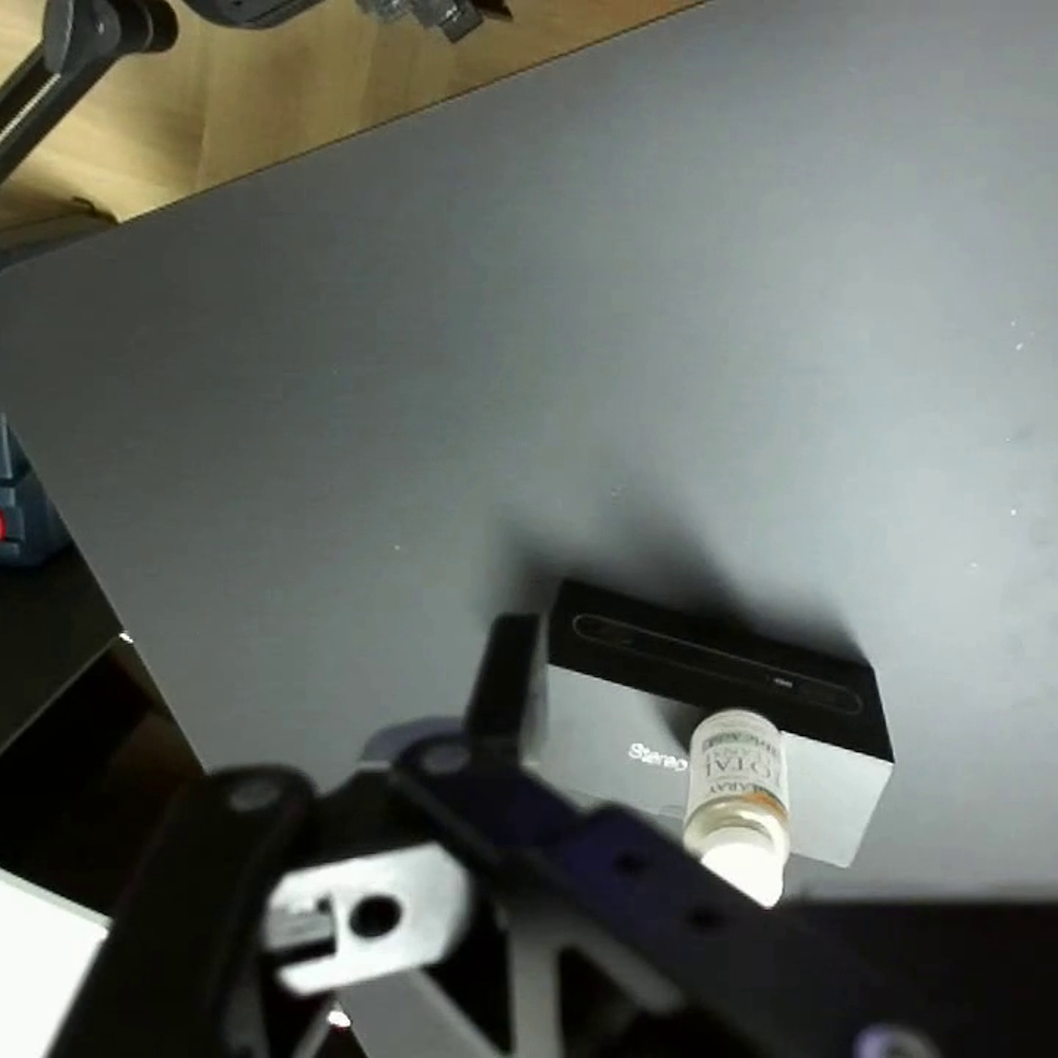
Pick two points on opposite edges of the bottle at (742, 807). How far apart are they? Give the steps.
Actual size ≈ 4.9 cm
Endpoints: (686, 802), (791, 812)
Size in the image = √((791 - 686)² + (812 - 802)²) = 105 px
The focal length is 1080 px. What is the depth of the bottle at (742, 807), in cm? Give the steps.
Distance from the camera = focal length × actual size / size in the image = 1080 × 4.9 / 105 = 50.4 cm
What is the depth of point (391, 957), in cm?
11.5
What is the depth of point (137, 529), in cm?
67.4
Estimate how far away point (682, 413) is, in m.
0.614
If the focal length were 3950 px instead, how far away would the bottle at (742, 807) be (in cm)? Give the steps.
Distance from the camera = focal length × actual size / size in the image = 3950 × 4.9 / 105 = 184.3 cm
